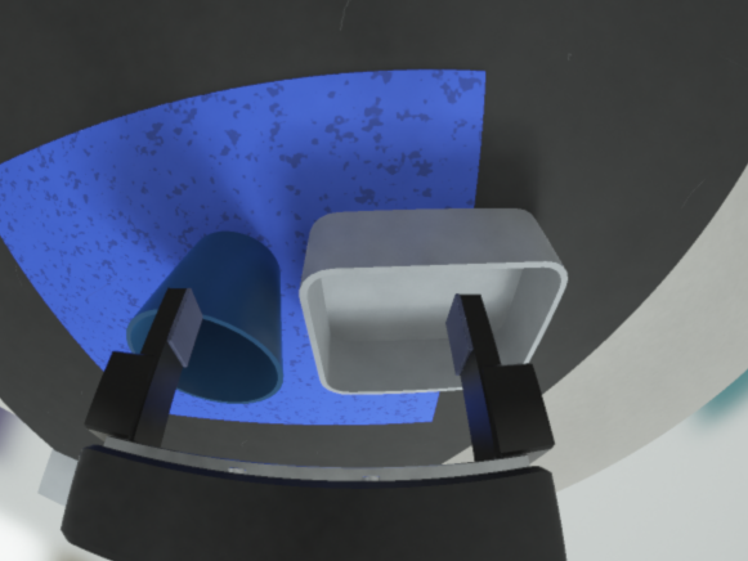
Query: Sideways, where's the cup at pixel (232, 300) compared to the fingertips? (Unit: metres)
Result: Left 0.044 metres.
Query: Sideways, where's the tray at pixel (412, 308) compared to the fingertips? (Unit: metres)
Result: Right 0.056 metres.
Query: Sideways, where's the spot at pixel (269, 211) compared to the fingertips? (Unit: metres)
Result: Left 0.035 metres.
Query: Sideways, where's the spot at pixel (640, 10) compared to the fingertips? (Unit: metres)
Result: Right 0.160 metres.
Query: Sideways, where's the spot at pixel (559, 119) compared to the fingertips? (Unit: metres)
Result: Right 0.121 metres.
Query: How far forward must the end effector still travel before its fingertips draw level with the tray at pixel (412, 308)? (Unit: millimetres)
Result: Around 70 millimetres.
